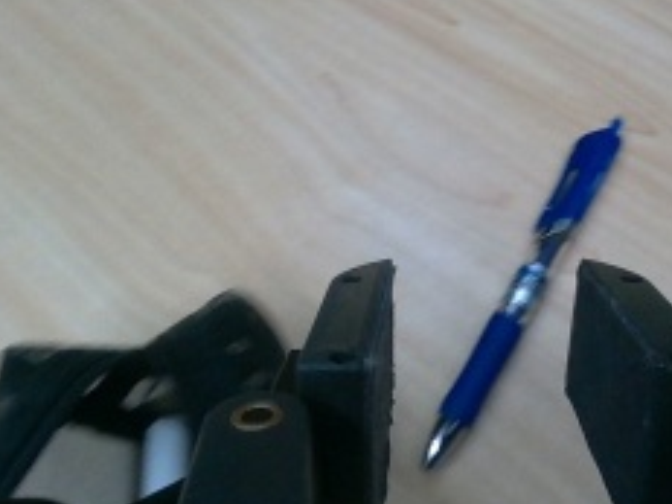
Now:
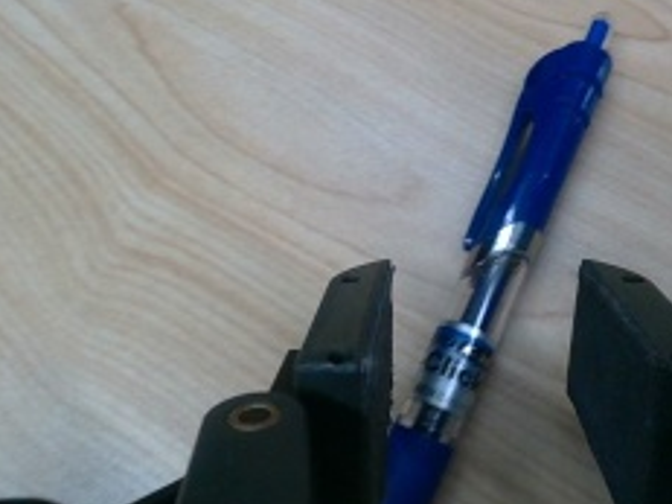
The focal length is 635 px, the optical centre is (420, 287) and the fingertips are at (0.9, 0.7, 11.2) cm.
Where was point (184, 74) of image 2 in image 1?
[367, 119]
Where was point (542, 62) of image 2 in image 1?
[584, 137]
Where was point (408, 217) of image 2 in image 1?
[502, 213]
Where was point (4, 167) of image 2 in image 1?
[255, 160]
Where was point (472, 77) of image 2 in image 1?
[541, 141]
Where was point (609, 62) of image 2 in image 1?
[621, 143]
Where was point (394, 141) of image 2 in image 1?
[494, 171]
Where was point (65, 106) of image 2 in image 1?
[291, 128]
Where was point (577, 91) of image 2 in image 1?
[603, 156]
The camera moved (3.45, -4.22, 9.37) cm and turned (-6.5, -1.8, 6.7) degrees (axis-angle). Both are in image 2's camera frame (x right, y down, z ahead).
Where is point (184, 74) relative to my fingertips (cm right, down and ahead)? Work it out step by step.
In image 1: (367, 119)
Lens distortion: small
With the camera's turn undone = (367, 119) rotated by (6.5, 1.8, -6.7) degrees = (361, 46)
Shift in x = 361 - 184 = 177 px
Pixels from centre = 361 - 420 = -59 px
Depth = (focal length · move right - pixels from centre · move ahead) / shift = (635 · 3.45 - (-59) · 9.37) / 177 = (2190.75 - (-552.83)) / 177 = 2743.58 / 177 = 15.5 cm
Right of the camera = (x - centre x) · depth / focal length = (184 - 420) · 15.5 / 635 = -5.8 cm
Down from the camera = (y - centre y) · depth / focal length = (74 - 287) · 15.5 / 635 = -5.2 cm
From the fingertips = (right, down, depth) - fingertips = (-5.8, -5.2, 15.5) - (0.9, 0.7, 11.2) = (-6.7, -5.9, 4.3) cm
Would closing now pinch that exact spot? no
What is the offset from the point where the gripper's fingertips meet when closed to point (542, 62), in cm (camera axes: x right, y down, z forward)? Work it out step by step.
In image 1: (584, 137)
Lens distortion: small
With the camera's turn undone = (584, 137) rotated by (6.5, 1.8, -6.7) degrees = (588, 37)
Shift in x = 588 - 542 = 46 px
Pixels from centre = 588 - 420 = 168 px
Depth = (focal length · move right - pixels from centre · move ahead) / shift = (635 · 3.45 - 168 · 9.37) / 46 = (2190.75 - 1574.16) / 46 = 616.59 / 46 = 13.4 cm
Right of the camera = (x - centre x) · depth / focal length = (542 - 420) · 13.4 / 635 = 2.6 cm
Down from the camera = (y - centre y) · depth / focal length = (62 - 287) · 13.4 / 635 = -4.7 cm
From the fingertips = (right, down, depth) - fingertips = (2.6, -4.7, 13.4) - (0.9, 0.7, 11.2) = (1.7, -5.4, 2.2) cm
Would closing now pinch that exact spot? no
